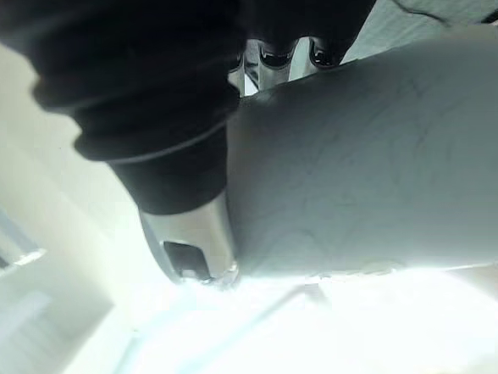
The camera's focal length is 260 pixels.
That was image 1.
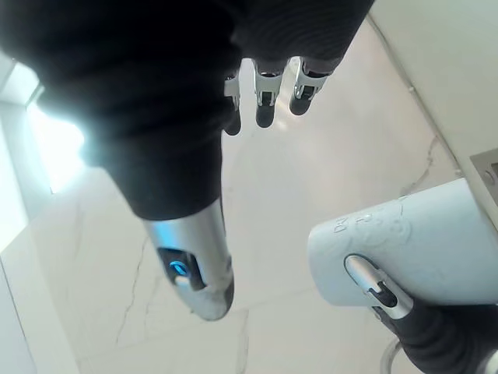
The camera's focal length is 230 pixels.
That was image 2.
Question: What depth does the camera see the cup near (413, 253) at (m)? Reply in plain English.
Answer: About 0.129 m.

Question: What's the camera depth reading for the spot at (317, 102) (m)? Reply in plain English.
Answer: Roughly 0.681 m.

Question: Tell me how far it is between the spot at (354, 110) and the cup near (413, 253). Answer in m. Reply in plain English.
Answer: Approximately 0.609 m.

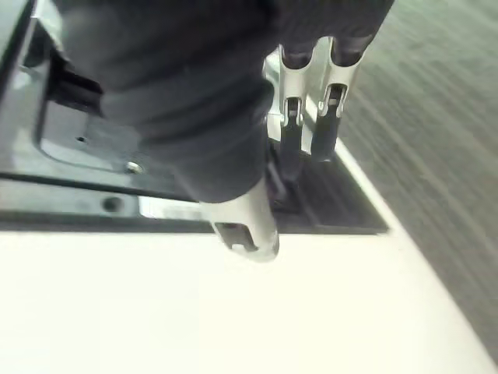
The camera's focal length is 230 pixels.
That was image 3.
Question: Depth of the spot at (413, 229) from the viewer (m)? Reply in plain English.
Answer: Somewhere near 0.466 m.

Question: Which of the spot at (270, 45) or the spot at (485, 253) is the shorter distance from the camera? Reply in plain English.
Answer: Going with the spot at (270, 45).

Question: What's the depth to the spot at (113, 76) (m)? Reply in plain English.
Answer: The depth is 0.045 m.

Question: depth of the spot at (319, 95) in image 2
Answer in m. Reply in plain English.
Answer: Somewhere near 0.677 m.

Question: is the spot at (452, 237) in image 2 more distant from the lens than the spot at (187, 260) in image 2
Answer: Yes

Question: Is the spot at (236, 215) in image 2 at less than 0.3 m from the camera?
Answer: No

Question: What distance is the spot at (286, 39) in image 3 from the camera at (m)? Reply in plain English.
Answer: The camera is 0.066 m from the spot at (286, 39) in image 3.

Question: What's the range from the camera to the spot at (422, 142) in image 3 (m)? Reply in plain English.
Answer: It's 0.480 m away.

